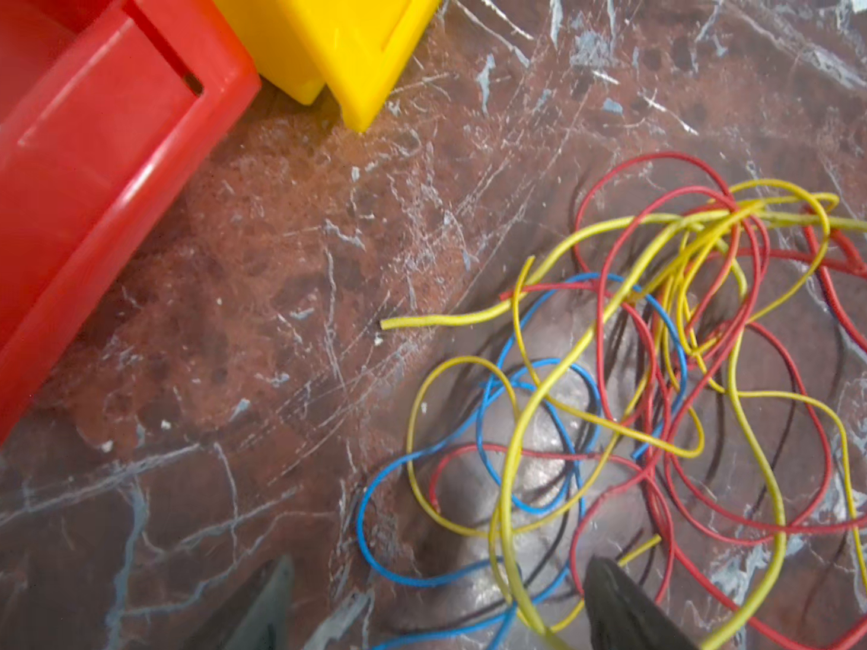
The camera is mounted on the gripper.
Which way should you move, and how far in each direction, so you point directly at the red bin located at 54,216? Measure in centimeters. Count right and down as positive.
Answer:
-8.0, -7.4
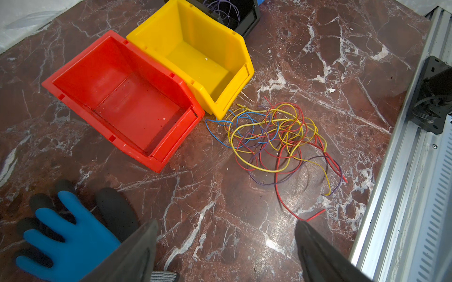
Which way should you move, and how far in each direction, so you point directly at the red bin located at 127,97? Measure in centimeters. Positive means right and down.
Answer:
-18.4, -2.1
